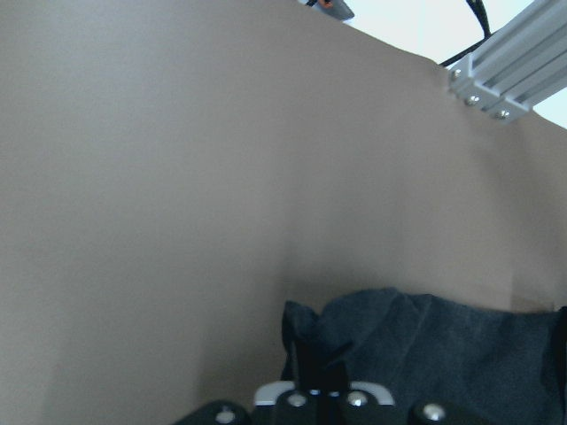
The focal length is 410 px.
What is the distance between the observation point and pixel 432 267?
28.7 cm

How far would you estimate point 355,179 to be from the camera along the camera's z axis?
286mm

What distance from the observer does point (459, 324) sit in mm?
287

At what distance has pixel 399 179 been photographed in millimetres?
302

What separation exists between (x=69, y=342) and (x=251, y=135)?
0.507ft

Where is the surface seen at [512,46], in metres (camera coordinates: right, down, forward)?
(0.176, -0.129, 0.315)

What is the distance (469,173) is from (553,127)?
142 millimetres

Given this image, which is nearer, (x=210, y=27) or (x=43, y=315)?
(x=43, y=315)

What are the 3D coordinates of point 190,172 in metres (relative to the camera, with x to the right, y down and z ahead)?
(-0.055, -0.025, 0.240)

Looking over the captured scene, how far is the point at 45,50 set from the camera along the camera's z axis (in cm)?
23.3

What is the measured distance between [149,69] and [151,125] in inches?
1.55

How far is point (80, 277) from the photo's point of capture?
198mm

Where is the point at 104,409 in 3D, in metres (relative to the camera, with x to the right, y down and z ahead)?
(-0.080, 0.087, 0.184)

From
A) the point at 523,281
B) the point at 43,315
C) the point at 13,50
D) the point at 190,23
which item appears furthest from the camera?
the point at 523,281

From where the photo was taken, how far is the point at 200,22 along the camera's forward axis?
281 millimetres

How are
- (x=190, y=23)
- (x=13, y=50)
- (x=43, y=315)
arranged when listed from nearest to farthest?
(x=43, y=315)
(x=13, y=50)
(x=190, y=23)

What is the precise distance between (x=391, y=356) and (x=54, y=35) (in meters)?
0.273

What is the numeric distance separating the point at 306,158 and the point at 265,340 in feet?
0.395

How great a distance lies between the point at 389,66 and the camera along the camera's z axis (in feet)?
1.107

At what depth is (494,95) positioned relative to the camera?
0.350 meters

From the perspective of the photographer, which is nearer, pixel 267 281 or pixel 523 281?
pixel 267 281
